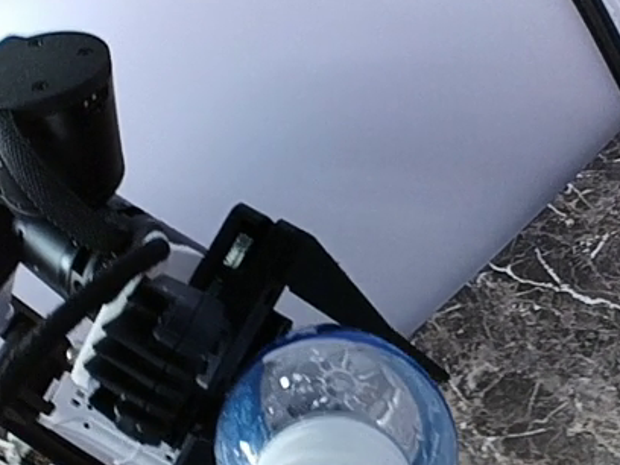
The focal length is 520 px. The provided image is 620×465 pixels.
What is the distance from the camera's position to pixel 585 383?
1.450ft

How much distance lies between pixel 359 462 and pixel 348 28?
1.941 ft

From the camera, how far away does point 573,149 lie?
0.701 metres

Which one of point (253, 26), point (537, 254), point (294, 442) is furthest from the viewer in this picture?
point (537, 254)

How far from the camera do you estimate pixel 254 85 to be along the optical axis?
59.3 cm

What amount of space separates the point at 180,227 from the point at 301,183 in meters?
0.158

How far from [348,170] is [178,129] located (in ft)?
0.704

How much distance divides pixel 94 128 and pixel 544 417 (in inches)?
18.24

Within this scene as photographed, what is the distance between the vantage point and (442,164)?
26.34 inches

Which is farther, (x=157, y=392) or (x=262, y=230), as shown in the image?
(x=262, y=230)

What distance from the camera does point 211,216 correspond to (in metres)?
0.631

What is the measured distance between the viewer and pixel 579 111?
0.686m

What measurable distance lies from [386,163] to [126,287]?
560 mm

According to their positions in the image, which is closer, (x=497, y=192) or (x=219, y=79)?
(x=219, y=79)

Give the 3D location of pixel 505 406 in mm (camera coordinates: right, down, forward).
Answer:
(202, 181, 494)

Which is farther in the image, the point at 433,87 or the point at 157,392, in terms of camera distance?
the point at 433,87

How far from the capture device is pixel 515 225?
2.359ft

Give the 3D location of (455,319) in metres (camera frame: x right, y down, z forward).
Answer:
(0.187, 0.113, 0.646)

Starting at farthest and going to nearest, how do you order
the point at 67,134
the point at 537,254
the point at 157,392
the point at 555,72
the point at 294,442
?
the point at 555,72 > the point at 537,254 > the point at 67,134 > the point at 157,392 > the point at 294,442

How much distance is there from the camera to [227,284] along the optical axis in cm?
18.4

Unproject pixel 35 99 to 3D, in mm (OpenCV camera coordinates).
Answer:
(-95, -46, 159)

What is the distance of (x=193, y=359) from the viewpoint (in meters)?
0.107

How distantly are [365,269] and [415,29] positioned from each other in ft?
1.051
